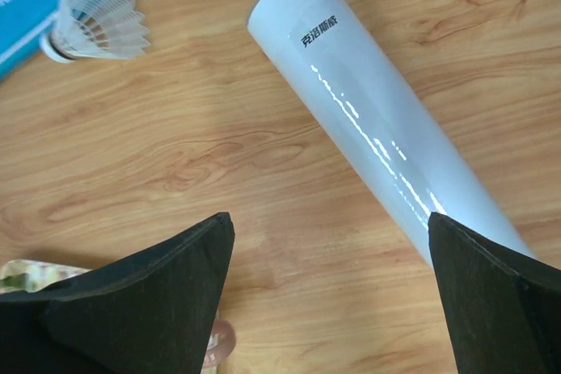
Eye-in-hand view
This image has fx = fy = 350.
Which way is the shuttlecock from the fingertips, left or right, and how far in mm?
Answer: Left: 178 mm
The long white tube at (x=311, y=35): still ahead of the fingertips after they advance 220 mm in the direction they face? (Y/N)
Answer: N
Work out how far left or right the long white tube is from the claw. [mm]
Answer: Left: 6 mm
Distance the end effector must still advance to draw even with the shuttlecock in mm?
Answer: 180 mm
